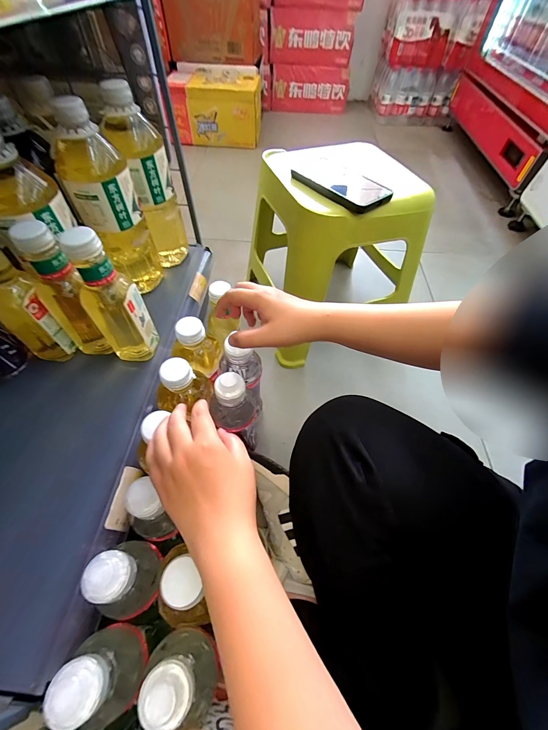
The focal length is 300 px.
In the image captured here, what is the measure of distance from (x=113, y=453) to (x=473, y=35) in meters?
2.182

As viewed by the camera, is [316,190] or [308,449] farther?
[316,190]

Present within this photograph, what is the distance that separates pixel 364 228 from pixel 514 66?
1.429 meters

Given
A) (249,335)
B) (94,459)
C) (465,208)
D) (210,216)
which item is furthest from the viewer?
(465,208)

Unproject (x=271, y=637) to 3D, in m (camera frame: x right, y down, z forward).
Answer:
(-0.002, 0.181, 0.200)

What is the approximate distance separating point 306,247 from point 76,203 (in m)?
0.348

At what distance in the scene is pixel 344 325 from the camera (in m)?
0.359

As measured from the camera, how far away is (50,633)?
360 millimetres

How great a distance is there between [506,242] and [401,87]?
99.9cm

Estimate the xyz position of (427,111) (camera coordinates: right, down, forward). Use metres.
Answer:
(0.746, -1.235, 1.469)

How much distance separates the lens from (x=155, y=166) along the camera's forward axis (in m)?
0.479

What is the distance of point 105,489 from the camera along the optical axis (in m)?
0.523

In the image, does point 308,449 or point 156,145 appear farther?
point 156,145

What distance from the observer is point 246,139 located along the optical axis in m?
1.227

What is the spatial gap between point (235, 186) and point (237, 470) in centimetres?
141.7

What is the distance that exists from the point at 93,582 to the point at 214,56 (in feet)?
5.591

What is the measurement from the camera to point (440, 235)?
3.173 feet

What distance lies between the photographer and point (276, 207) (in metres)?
0.520

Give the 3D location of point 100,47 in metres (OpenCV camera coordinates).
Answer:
(-0.248, -0.455, 0.432)

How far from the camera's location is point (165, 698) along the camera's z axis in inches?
8.82

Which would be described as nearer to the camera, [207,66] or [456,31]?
[207,66]

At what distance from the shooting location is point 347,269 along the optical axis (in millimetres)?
878

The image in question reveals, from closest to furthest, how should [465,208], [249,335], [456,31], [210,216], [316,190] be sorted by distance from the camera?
[249,335] → [316,190] → [210,216] → [465,208] → [456,31]
